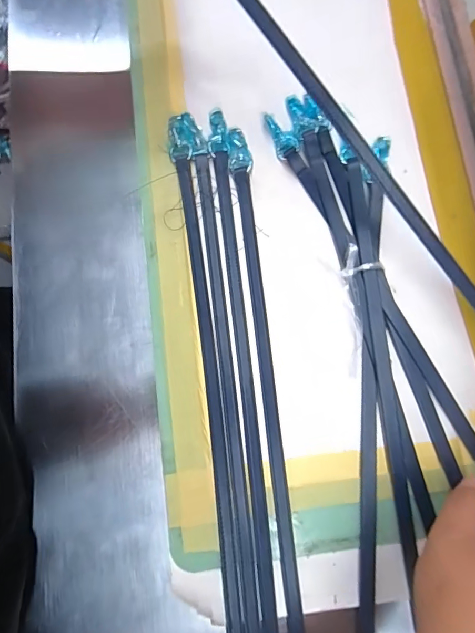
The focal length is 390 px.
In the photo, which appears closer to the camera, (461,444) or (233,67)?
(461,444)

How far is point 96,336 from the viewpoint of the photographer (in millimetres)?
349

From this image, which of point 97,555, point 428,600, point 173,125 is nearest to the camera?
point 428,600

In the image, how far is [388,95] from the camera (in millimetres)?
384

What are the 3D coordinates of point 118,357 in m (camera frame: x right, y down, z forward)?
(-0.104, 0.036, 0.347)

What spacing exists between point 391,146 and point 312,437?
284mm

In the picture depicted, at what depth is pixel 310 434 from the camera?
33.6 cm

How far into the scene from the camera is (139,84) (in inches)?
14.33

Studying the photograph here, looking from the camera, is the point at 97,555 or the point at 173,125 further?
the point at 173,125

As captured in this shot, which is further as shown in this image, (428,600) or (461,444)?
(461,444)

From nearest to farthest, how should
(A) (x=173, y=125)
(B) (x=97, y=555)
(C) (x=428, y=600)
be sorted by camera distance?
(C) (x=428, y=600) → (B) (x=97, y=555) → (A) (x=173, y=125)

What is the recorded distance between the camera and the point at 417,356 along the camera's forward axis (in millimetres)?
345

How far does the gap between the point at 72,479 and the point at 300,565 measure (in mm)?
196

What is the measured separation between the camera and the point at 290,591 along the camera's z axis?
313mm

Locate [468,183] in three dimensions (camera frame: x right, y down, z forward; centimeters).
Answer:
(22.3, -12.8, 37.0)

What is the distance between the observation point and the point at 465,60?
38.9 centimetres

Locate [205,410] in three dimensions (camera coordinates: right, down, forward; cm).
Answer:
(-2.7, 7.9, 33.8)

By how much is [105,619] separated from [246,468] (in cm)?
15.6

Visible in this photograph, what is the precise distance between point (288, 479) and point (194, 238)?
22.5 cm

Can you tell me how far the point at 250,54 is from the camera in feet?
1.248

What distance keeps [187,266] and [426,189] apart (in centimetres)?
24.2

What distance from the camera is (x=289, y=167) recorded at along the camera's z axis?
0.369 metres

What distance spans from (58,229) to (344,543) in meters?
0.369
